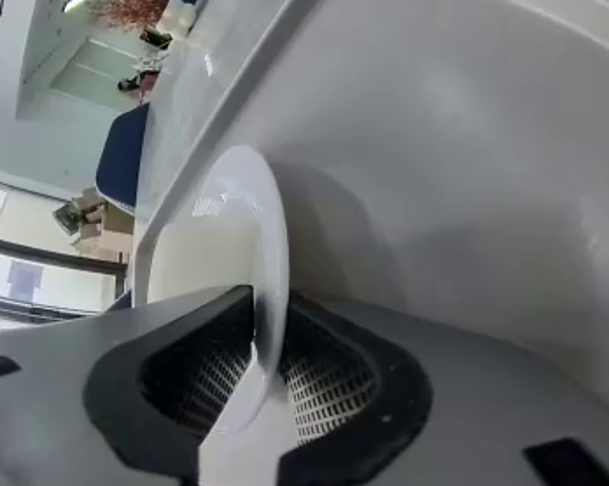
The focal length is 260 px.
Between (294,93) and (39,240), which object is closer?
(294,93)

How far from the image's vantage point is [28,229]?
2566 mm

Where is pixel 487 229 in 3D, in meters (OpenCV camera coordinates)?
(0.063, -0.001, 0.086)

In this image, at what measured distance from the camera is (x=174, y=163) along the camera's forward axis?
34.1 centimetres

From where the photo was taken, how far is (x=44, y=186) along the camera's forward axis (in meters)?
2.754

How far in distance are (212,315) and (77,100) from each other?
19.173 feet

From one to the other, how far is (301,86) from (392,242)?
11.6cm

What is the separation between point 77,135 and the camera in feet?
10.696

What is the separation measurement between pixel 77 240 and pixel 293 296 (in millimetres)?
3837

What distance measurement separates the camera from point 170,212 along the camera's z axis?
0.282 metres

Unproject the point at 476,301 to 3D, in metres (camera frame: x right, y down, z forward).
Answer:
(0.058, 0.022, 0.088)

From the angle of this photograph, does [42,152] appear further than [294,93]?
Yes

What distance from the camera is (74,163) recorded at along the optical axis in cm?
314.1

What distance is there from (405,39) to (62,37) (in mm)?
6113

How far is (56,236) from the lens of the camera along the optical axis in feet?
9.342

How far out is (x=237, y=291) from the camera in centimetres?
10.8

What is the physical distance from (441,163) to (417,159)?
1.1 cm

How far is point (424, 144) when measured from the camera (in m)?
0.101

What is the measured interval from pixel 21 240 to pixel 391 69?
175.50 inches

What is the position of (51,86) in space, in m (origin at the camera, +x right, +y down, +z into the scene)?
(-4.726, -2.600, 2.965)

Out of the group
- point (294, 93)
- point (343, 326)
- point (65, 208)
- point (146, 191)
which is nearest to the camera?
point (343, 326)

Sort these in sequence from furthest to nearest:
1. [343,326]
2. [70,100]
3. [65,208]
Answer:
1. [70,100]
2. [65,208]
3. [343,326]

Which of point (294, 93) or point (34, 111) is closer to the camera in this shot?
point (294, 93)
